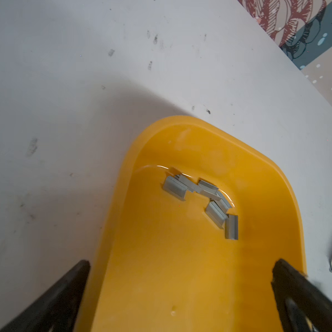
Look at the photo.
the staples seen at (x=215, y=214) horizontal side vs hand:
Right
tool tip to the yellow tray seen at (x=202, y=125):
9 cm
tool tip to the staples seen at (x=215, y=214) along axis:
8 cm
